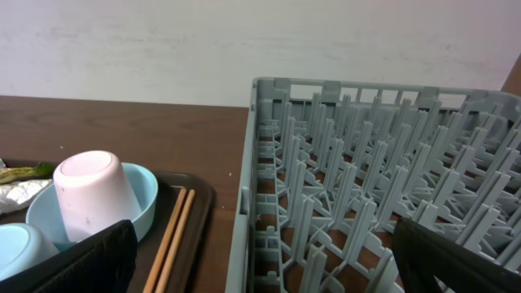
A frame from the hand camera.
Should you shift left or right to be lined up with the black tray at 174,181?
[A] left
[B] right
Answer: A
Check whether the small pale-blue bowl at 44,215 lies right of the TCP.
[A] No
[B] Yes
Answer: A
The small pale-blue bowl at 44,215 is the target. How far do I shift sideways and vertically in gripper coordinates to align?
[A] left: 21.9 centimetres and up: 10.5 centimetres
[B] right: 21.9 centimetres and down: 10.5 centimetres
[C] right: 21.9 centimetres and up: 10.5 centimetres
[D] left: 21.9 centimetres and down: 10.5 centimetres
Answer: D
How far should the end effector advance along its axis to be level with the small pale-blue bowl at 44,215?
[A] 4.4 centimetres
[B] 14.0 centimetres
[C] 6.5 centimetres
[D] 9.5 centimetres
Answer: B
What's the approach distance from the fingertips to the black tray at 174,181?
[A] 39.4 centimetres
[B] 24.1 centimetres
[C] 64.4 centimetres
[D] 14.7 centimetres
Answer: B
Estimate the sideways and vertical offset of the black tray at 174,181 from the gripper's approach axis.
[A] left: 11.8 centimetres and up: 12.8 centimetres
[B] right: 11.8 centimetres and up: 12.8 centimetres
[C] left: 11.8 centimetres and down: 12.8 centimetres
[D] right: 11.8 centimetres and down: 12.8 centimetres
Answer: C
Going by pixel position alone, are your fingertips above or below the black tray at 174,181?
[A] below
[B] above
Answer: A
